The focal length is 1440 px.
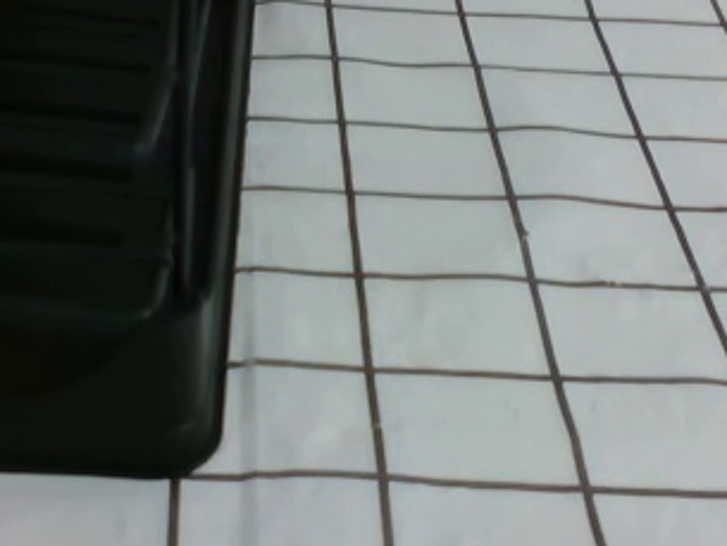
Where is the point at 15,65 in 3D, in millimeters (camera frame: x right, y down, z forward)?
(-116, -69, 476)

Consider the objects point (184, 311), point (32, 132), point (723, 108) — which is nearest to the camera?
point (184, 311)

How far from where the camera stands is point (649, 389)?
0.410 metres

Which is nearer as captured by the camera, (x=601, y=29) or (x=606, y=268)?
(x=606, y=268)

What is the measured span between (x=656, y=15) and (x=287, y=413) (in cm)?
28.6

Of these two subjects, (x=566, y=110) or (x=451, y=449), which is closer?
(x=451, y=449)

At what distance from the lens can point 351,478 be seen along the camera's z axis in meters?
0.368

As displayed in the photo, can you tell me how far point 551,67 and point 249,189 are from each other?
0.146 m

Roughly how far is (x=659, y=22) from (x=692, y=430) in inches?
9.32

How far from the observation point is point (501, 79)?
53.9 centimetres

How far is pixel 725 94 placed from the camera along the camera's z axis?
54.8cm

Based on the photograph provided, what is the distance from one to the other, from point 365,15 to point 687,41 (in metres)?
0.126

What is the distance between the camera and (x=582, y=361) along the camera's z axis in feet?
1.368

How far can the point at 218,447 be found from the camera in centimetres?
37.0

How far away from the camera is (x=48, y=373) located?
35.0 centimetres

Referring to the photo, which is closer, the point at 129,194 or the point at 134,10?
the point at 129,194

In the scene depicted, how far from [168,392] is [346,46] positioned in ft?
0.750

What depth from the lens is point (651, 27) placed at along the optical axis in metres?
0.583

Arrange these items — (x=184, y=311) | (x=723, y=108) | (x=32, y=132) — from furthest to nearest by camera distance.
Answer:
(x=723, y=108)
(x=32, y=132)
(x=184, y=311)

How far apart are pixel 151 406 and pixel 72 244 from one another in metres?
0.058

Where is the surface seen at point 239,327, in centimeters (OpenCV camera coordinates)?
(-3.5, 1.6, 40.7)

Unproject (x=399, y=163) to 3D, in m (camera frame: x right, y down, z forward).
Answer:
(0.012, -0.037, 0.484)

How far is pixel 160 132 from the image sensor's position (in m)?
0.312
